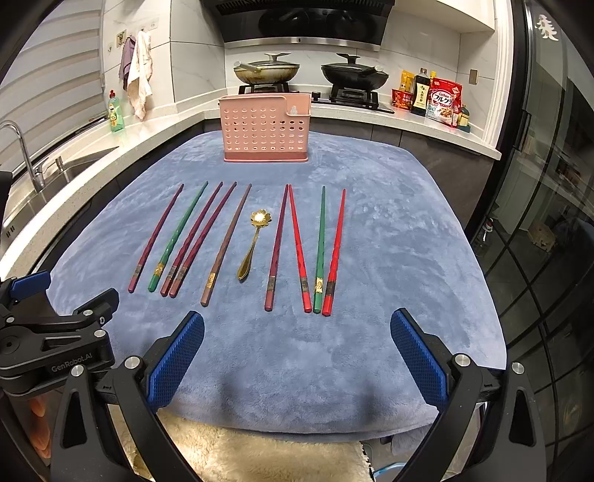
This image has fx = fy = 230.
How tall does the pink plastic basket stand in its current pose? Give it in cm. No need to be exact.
It stands 14 cm high.

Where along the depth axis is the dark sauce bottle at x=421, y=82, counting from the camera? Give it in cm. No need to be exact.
Depth: 79 cm.

